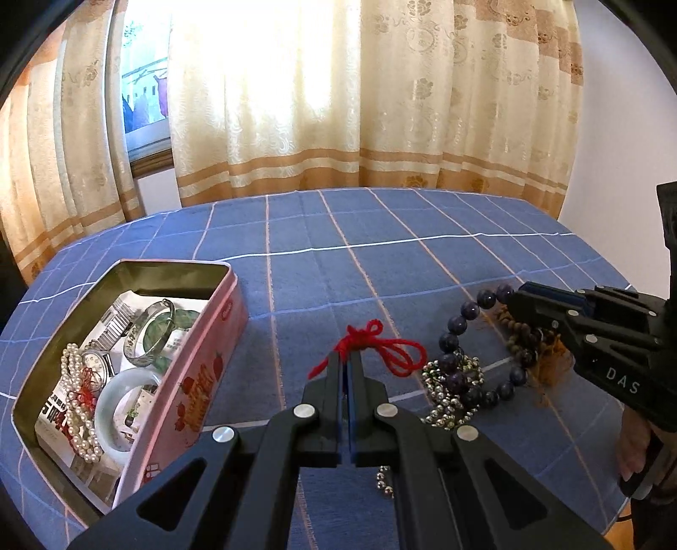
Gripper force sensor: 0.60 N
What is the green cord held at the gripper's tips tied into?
The cord at the gripper's tips is red, not green, and it is tied in a looped knot or bow.

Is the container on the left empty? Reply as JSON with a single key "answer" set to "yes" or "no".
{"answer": "no"}

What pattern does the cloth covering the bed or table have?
A grid of thin, pale lines

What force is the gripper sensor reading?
0.60 N

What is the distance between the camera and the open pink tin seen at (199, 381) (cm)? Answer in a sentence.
The depth is 12.8 cm.

